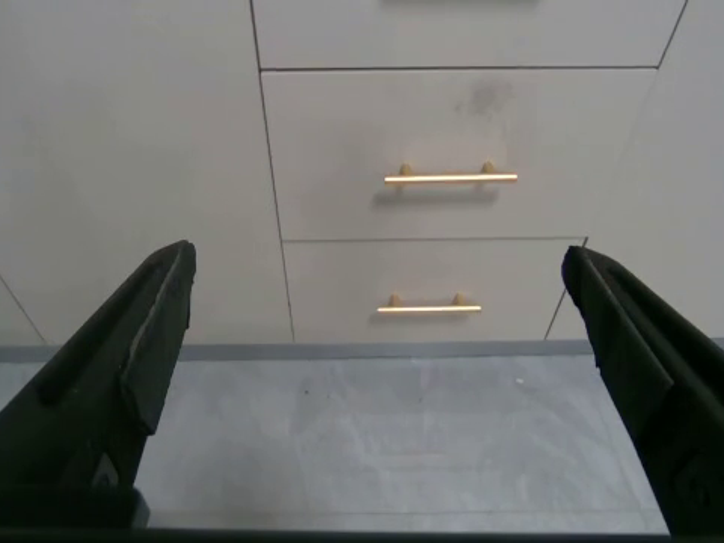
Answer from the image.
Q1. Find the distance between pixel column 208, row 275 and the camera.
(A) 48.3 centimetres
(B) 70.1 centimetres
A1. (B) 70.1 centimetres

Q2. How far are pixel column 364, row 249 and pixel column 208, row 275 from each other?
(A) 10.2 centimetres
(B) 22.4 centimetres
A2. (B) 22.4 centimetres

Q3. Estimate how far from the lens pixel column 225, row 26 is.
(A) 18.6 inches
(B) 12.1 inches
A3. (A) 18.6 inches

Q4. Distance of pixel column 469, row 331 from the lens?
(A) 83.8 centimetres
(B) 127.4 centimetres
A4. (A) 83.8 centimetres

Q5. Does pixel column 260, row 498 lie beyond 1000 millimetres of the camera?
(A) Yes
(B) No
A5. (B) No

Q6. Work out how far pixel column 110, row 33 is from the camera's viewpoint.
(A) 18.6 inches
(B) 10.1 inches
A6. (A) 18.6 inches

